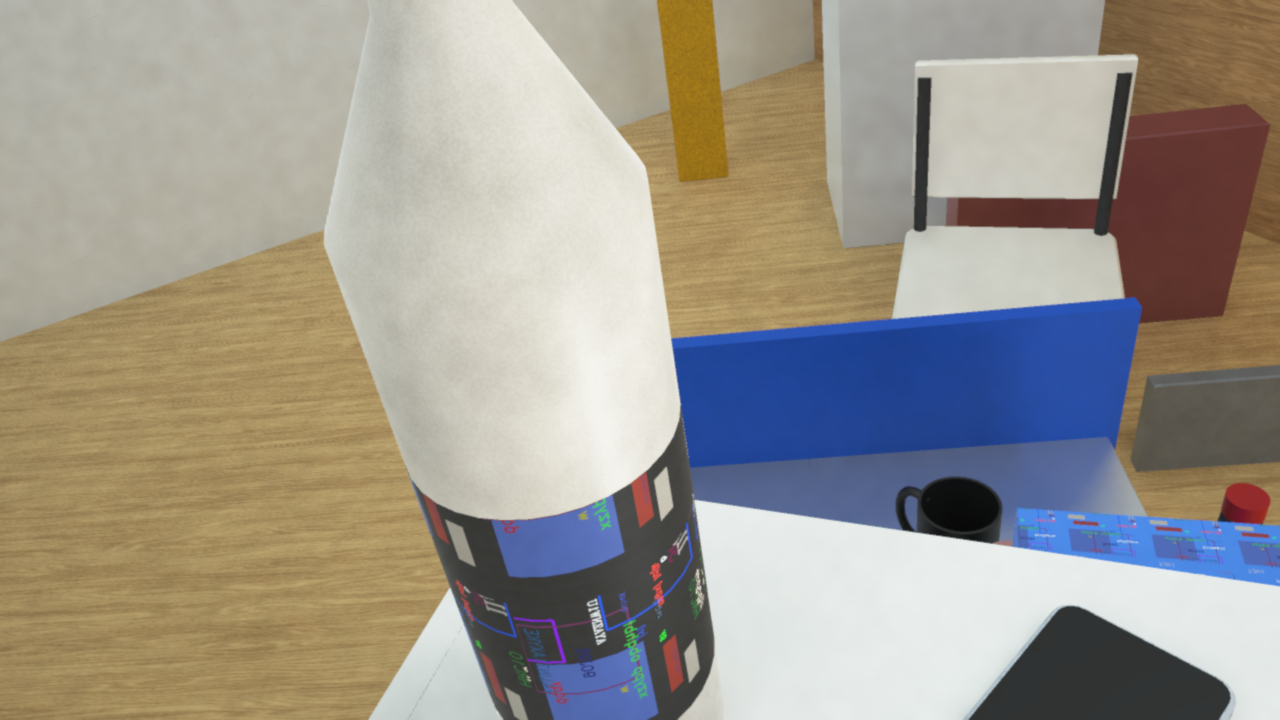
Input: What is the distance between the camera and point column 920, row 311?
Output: Maybe 203.4 cm.
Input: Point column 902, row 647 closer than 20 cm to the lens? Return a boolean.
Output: False
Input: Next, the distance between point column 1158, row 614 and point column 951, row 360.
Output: That's roughly 72.3 cm.
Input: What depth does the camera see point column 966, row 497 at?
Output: Point column 966, row 497 sits about 100.7 cm away.
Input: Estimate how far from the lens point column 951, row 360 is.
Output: It's about 111.0 cm away.
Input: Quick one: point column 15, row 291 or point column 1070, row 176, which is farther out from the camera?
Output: Farther: point column 15, row 291
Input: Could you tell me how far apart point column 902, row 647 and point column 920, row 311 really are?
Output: It comes to 170.1 cm.
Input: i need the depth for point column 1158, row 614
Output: Roughly 40.8 cm.
